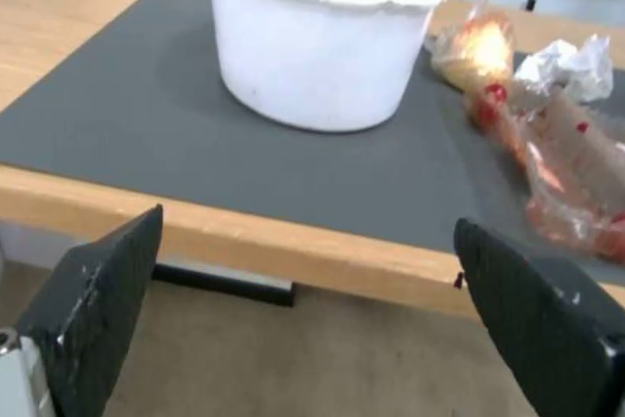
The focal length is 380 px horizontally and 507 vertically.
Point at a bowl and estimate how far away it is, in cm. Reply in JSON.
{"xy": [325, 41], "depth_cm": 29.7}
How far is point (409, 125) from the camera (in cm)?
38.0
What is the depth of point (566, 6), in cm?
264.2
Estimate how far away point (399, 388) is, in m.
1.101
